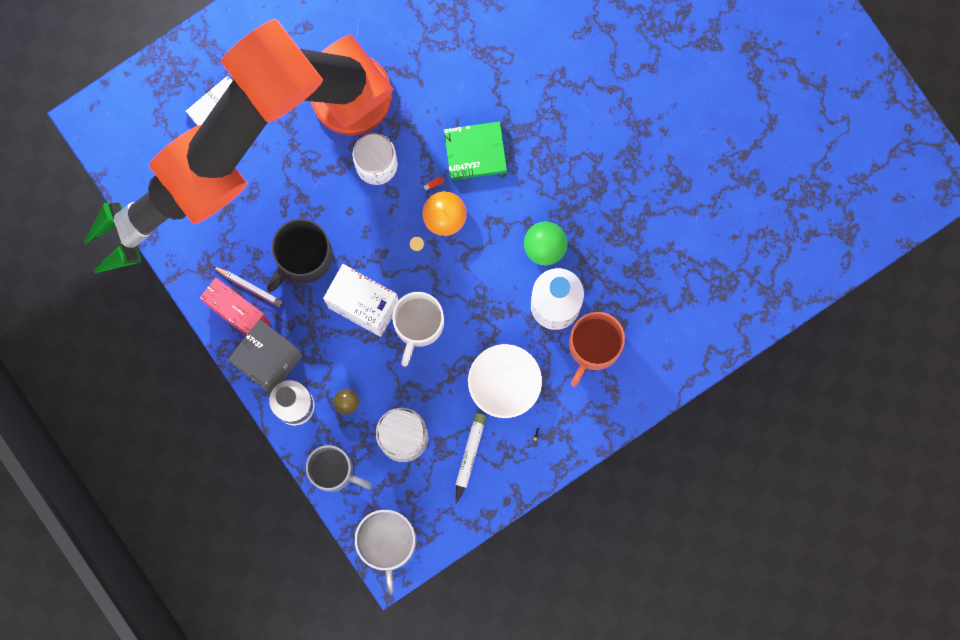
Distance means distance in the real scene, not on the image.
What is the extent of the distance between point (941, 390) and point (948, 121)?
46.7 cm

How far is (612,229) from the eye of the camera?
5058mm

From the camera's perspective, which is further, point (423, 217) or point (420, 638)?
point (420, 638)

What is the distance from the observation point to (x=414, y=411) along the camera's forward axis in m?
4.902

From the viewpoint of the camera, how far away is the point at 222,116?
4.476 m

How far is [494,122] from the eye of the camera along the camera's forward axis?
198.59 inches

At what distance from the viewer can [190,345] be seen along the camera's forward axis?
566.7 centimetres

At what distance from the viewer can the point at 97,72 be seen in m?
5.707

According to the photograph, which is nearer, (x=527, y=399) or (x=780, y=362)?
(x=527, y=399)

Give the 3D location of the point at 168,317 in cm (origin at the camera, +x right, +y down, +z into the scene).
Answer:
(-53.7, -0.4, 567.1)

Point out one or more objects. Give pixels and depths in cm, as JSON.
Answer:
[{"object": "mug", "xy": [331, 469], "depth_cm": 502.4}, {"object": "ball", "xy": [346, 401], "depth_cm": 499.7}]

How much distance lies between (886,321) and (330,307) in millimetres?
1141

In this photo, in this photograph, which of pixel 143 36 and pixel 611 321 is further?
pixel 143 36

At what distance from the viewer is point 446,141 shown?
504.2cm

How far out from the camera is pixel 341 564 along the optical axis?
18.489 ft

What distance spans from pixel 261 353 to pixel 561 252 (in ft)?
1.627

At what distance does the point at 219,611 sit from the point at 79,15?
1060mm

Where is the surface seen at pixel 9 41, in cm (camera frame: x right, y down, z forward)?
(-81.6, -48.3, 571.1)
